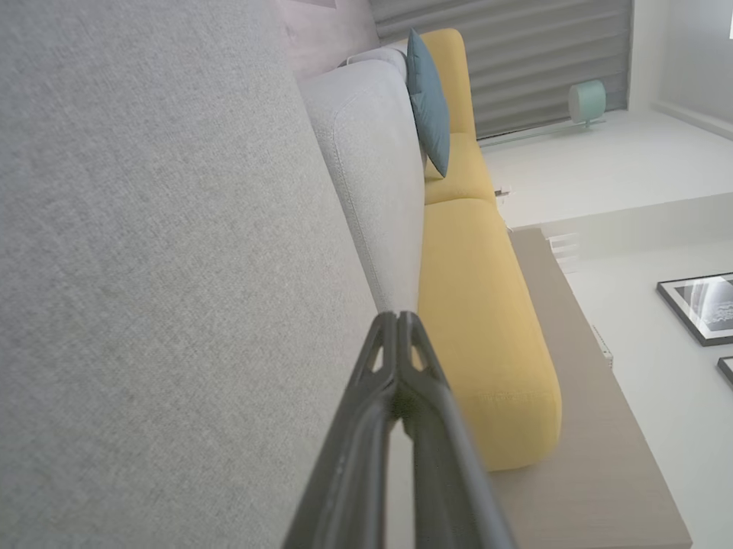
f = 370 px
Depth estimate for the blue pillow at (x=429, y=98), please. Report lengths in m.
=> 1.611 meters
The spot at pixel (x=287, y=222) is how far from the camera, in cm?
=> 28.8 centimeters
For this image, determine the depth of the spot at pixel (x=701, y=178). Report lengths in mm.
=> 1874 millimeters
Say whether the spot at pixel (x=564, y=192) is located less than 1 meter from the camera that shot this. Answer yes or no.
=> no
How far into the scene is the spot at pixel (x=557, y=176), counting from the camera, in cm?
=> 236.8 centimeters
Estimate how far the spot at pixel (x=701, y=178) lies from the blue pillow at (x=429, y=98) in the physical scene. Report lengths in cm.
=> 159.0 centimeters
